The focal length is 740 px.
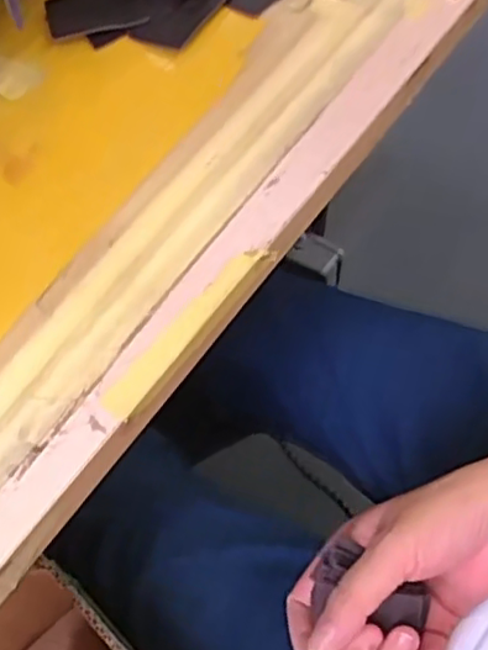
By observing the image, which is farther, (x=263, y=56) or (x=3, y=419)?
(x=263, y=56)

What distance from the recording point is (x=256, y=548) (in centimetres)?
52.0

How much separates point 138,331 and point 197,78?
147 mm

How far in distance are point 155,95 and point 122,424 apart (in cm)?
18.0

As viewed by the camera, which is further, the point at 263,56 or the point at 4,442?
the point at 263,56

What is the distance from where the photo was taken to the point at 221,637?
472 mm

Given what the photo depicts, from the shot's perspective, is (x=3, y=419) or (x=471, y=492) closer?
(x=3, y=419)

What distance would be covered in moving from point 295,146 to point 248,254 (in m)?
0.067

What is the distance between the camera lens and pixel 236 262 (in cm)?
34.2

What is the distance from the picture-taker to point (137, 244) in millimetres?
340

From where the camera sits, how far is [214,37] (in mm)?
401

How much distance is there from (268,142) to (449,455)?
1.015 feet

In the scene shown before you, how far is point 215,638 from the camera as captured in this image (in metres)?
0.474

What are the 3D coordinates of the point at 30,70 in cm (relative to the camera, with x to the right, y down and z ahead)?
(-11.6, -13.6, 39.5)

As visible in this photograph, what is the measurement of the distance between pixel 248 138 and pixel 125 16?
0.353 feet

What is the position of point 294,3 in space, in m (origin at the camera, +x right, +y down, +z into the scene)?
(0.026, -0.176, 0.416)

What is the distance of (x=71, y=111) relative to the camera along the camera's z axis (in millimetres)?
384

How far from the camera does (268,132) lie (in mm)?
375

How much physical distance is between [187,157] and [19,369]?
13.5 cm

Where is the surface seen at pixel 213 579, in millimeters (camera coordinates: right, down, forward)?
(-22, 175, 497)

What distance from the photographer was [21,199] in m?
0.360
